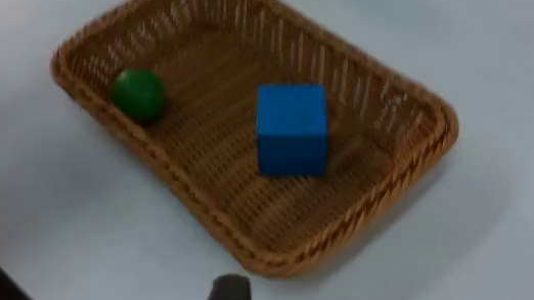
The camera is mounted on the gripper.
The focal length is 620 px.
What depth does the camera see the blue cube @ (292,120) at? roughly 441 mm
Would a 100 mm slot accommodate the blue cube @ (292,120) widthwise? yep
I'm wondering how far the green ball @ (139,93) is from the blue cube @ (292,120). roughly 130 mm
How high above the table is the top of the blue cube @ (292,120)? roughly 66 mm
